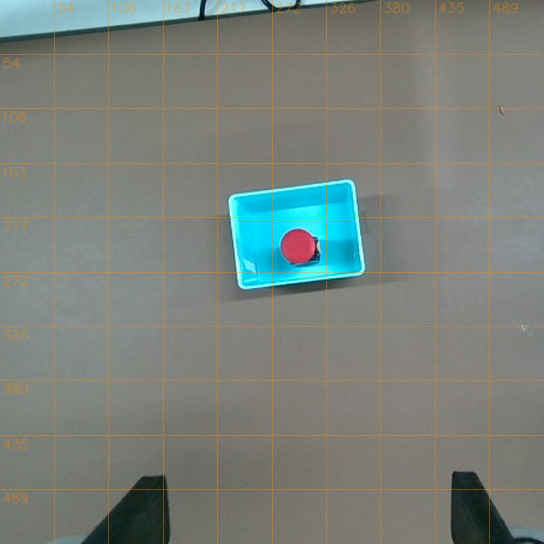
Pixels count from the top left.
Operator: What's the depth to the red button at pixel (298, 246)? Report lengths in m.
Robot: Its depth is about 0.531m.
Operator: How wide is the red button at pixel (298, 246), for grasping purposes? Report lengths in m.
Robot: 0.041m or so.
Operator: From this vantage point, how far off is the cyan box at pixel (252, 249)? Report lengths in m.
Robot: About 0.599m from the camera.
